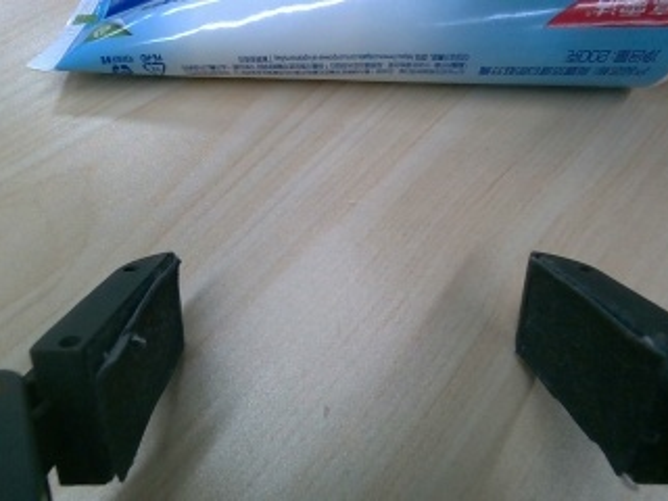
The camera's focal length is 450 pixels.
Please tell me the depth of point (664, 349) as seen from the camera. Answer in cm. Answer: 5.8
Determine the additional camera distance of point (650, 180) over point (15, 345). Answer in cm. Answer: 3.5
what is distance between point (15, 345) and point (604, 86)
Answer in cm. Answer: 17.5
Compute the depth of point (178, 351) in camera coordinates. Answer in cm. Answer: 9.7
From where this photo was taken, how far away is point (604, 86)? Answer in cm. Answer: 14.1
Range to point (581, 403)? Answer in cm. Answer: 7.5
